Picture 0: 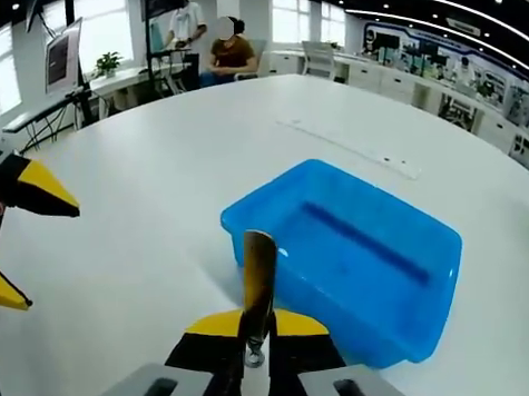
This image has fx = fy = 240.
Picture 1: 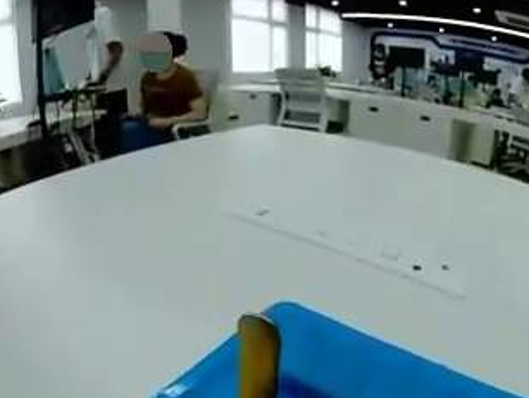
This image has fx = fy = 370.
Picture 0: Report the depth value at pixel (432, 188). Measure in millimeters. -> 290 millimeters
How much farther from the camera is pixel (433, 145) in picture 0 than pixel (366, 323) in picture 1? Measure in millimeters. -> 163 millimeters
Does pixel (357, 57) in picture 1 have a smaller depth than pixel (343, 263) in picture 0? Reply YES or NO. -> NO
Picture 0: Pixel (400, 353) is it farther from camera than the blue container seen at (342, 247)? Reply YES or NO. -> NO
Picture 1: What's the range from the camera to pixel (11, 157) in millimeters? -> 1977 millimeters
